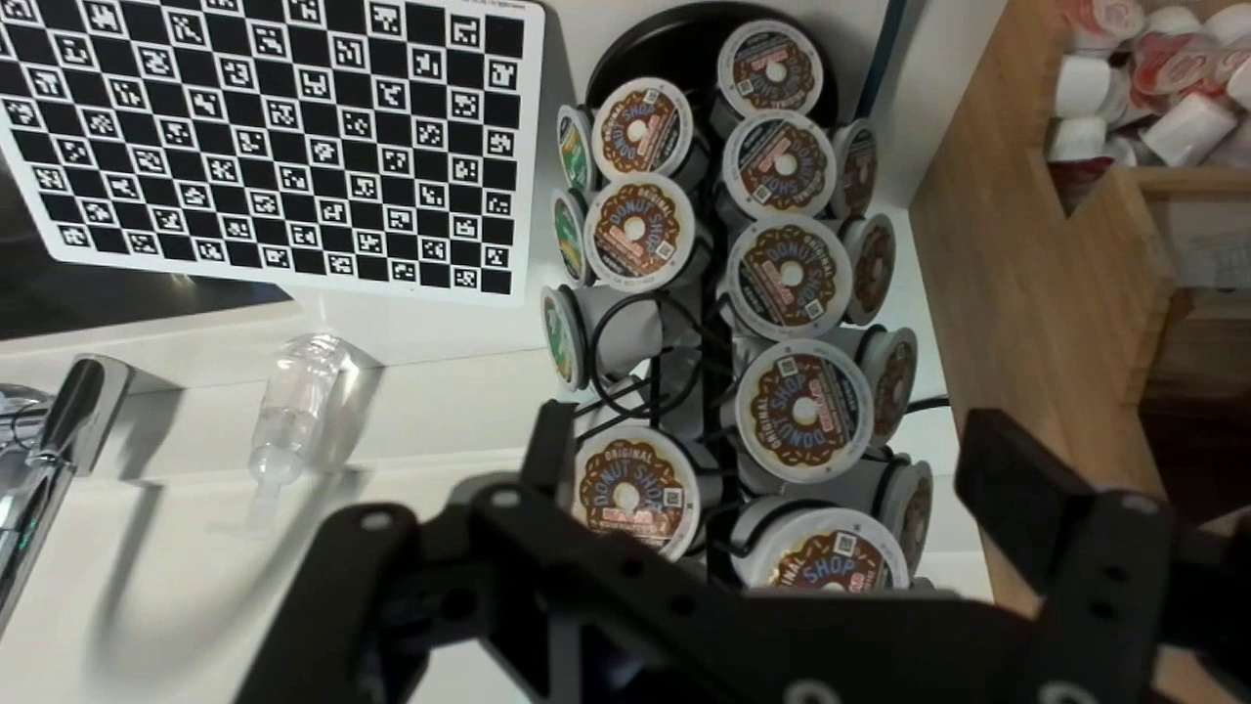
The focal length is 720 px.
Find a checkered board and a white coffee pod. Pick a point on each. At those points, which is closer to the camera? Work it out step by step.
Checkered board: pixel (280, 143), depth: about 40.9 cm
White coffee pod: pixel (1187, 133), depth: about 36.0 cm
Compare the depths: 36.0 < 40.9
Answer: white coffee pod
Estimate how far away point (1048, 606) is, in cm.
8.5
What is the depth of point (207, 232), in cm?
44.8
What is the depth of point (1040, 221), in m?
0.333
